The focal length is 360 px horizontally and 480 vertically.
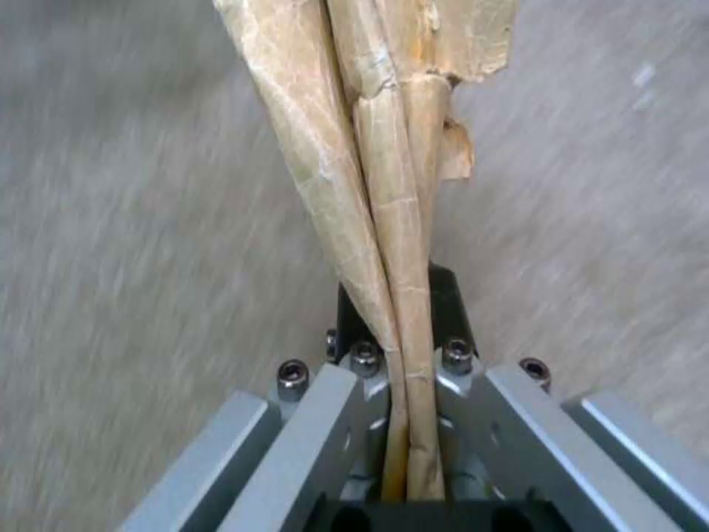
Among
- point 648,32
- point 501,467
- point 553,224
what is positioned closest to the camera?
point 501,467

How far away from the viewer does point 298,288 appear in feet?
0.56

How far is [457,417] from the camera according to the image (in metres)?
0.09

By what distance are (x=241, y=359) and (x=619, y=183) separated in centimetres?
21.6

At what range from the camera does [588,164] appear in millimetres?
209

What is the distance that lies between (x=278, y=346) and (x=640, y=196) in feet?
0.68

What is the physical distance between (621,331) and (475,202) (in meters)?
0.08

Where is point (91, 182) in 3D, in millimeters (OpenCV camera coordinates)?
(-139, -33, 189)

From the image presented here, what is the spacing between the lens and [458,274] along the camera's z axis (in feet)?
0.58

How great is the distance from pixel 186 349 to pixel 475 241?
14.2cm

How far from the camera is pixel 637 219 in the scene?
195 millimetres

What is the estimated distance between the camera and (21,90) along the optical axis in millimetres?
212

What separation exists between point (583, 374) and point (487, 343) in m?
0.04

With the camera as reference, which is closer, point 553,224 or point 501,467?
point 501,467

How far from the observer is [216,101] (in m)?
0.22

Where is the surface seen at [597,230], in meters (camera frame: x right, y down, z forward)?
(0.128, -0.015, 0.190)

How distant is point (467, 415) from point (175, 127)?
196mm

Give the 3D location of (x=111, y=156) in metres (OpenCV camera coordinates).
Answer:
(-0.134, -0.046, 0.196)

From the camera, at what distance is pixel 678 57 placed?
0.833 ft

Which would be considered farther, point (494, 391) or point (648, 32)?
point (648, 32)

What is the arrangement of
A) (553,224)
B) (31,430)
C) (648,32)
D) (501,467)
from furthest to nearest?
(648,32) → (553,224) → (31,430) → (501,467)

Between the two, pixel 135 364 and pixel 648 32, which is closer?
pixel 135 364

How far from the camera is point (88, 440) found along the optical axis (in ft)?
0.46
